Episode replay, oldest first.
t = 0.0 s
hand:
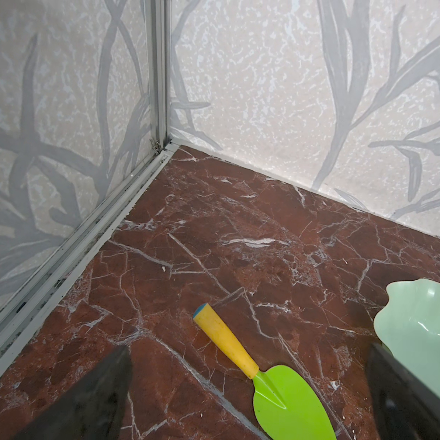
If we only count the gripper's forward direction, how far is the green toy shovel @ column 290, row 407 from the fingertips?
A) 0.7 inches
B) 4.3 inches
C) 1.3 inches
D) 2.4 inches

B)

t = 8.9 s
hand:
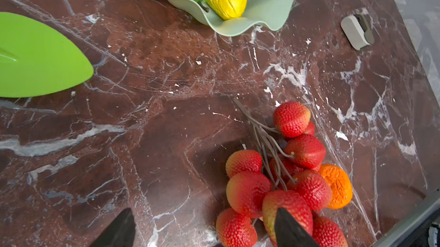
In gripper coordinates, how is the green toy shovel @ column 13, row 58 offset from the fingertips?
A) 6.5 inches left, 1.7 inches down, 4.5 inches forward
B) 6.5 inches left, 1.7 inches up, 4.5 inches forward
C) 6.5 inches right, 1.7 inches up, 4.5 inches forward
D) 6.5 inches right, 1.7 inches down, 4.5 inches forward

B)

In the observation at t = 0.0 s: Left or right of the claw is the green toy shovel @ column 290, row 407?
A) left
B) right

B)

